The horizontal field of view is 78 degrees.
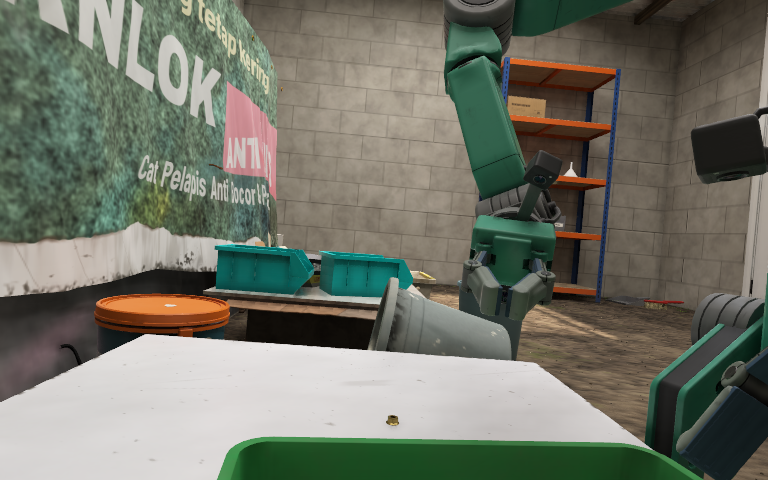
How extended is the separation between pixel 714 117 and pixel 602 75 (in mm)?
891

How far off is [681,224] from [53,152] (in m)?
4.331

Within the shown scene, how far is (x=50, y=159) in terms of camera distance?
797mm

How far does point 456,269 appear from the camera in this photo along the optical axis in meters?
4.065

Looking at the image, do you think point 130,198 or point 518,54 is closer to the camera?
point 130,198

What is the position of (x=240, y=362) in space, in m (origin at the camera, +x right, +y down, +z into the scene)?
(-0.185, 0.158, 0.613)

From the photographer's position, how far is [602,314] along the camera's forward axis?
2992mm

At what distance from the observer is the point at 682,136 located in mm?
3996

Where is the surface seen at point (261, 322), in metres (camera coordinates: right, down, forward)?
(-0.329, 0.221, 1.274)

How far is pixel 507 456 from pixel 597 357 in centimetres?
161.2

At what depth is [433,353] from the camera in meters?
0.816

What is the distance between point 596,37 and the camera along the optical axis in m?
4.097

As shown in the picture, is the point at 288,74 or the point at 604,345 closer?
the point at 604,345

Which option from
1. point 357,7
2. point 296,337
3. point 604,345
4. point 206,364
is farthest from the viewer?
point 357,7

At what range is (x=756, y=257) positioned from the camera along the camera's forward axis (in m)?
3.026

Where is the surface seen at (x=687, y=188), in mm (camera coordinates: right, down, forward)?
(2479, -421, 3880)

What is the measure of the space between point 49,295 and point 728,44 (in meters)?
4.462

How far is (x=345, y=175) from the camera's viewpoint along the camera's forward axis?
4007 mm

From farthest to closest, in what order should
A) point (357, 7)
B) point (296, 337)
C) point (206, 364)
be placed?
point (357, 7) → point (296, 337) → point (206, 364)

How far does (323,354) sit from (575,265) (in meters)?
3.823

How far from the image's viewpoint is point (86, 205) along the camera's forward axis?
88.7cm

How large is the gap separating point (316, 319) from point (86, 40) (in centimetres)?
79.8
